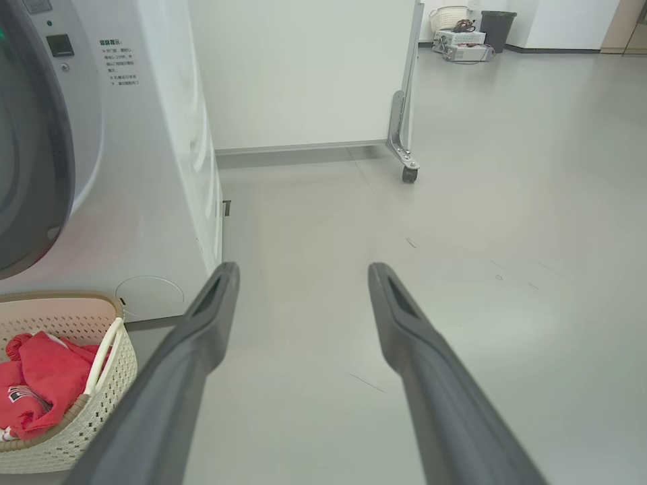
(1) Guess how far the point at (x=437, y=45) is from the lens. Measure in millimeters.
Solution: 2688 millimeters.
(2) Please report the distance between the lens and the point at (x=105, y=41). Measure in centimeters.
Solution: 28.9 centimeters.
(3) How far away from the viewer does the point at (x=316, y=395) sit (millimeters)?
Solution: 492 millimeters.
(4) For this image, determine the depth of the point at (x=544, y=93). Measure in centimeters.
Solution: 179.9 centimeters.
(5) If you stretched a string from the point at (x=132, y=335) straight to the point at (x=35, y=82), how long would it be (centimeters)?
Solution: 43.1 centimeters.
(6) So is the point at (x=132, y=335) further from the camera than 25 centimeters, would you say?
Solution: Yes.
